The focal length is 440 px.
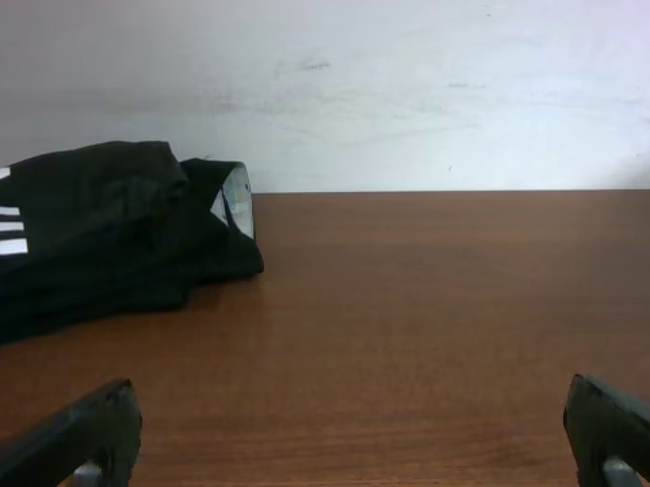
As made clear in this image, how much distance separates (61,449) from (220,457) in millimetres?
227

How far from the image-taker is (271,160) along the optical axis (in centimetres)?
61.5

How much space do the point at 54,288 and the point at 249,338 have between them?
0.170 m

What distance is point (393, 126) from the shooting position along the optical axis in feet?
1.909

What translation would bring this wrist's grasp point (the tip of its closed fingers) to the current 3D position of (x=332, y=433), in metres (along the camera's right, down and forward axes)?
(-0.001, 0.090, 0.192)

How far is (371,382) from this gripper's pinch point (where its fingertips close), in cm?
24.0

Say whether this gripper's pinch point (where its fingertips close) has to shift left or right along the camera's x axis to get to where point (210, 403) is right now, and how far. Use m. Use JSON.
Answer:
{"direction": "left", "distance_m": 0.086}

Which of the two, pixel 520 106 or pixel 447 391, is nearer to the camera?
pixel 447 391

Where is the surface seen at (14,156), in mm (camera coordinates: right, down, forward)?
(-424, -120, 629)

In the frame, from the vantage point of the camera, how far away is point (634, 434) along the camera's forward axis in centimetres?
6.9

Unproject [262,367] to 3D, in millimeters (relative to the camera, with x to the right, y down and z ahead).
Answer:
(-48, 95, 342)

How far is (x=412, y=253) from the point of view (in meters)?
0.478

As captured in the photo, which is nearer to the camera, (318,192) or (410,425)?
(410,425)

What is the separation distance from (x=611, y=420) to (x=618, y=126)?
0.627 metres

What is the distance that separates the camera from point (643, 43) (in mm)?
513

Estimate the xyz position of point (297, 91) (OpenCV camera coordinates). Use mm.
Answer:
(-35, -195, 568)

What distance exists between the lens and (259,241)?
20.38 inches

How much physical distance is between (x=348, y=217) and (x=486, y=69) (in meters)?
0.255

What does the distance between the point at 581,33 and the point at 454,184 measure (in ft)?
0.788

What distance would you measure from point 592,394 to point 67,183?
46.8 cm

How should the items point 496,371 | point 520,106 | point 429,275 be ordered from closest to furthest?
point 496,371 < point 429,275 < point 520,106

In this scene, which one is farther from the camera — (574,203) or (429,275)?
(574,203)

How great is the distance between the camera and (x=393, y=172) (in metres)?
0.614

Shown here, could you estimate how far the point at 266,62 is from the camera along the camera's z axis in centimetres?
55.3

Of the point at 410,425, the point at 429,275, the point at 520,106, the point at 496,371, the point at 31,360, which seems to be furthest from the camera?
the point at 520,106

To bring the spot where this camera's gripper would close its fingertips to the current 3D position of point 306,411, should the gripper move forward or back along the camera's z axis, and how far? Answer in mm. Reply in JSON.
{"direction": "forward", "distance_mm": 208}

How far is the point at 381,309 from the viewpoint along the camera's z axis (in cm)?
39.8
